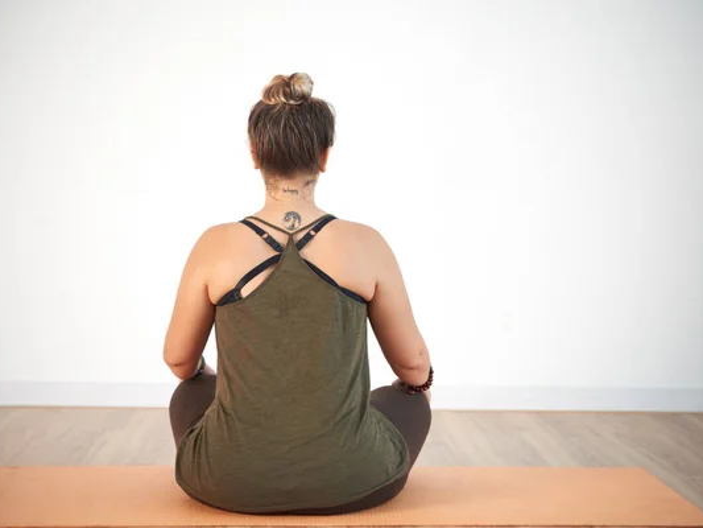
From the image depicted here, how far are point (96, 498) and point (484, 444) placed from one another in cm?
202

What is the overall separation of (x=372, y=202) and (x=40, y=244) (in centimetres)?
147

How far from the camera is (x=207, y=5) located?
4146 mm

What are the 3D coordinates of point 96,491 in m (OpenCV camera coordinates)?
(-0.51, 0.46, 1.90)

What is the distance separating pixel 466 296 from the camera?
14.0 feet

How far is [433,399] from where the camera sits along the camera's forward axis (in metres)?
4.24

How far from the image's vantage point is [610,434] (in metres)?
3.78

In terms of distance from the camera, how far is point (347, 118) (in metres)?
4.18

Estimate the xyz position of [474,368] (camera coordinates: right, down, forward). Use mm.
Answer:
(558, 477, 4285)

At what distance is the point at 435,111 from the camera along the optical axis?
13.8 ft

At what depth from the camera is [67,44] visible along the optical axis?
4132mm

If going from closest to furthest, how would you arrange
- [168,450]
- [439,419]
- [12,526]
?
[12,526] → [168,450] → [439,419]

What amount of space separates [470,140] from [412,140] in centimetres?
26

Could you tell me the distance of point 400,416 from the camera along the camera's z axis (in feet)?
6.54

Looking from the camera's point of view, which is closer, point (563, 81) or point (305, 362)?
point (305, 362)

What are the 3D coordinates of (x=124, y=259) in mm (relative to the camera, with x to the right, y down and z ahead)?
(-999, -20, 4171)

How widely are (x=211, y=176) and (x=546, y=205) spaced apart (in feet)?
4.94

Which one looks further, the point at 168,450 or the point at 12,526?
the point at 168,450

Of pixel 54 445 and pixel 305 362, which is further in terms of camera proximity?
pixel 54 445

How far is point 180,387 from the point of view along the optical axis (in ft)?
6.71

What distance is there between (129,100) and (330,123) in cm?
256

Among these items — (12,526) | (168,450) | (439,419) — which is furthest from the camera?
(439,419)

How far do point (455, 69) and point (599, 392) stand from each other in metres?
1.61
